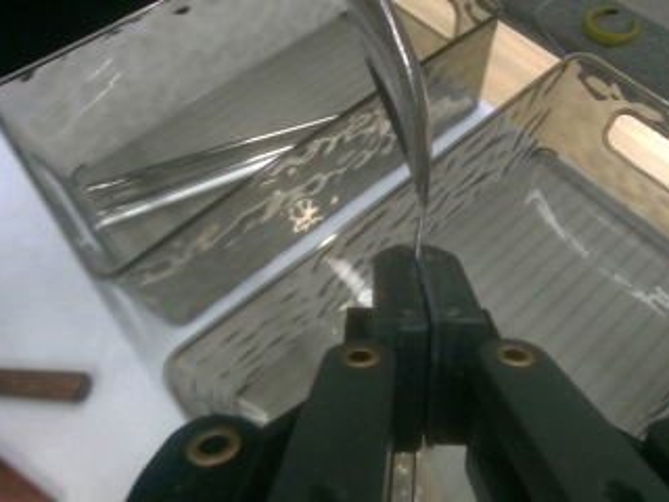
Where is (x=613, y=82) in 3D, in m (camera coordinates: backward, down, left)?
(-0.226, -0.088, -0.146)

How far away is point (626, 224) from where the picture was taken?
26.4 cm

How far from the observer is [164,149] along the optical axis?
33.3cm

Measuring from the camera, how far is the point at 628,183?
0.850 ft

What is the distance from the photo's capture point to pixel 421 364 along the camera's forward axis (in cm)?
7.5

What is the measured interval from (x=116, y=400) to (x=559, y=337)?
0.244 metres

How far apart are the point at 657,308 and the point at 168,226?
0.973ft

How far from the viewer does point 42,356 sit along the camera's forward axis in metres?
0.273

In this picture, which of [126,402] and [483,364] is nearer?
[483,364]

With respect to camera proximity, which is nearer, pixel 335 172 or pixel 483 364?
pixel 483 364

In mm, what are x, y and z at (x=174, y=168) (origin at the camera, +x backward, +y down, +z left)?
(-322, -57, 109)

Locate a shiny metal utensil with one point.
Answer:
(400, 84)

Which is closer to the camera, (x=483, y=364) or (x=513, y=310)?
(x=483, y=364)

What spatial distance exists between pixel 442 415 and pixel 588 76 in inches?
9.22

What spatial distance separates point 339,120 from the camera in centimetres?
22.8

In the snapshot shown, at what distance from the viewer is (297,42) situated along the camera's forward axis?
37.0 cm

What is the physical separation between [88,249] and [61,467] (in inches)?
4.57

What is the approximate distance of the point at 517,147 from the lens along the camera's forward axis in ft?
0.884
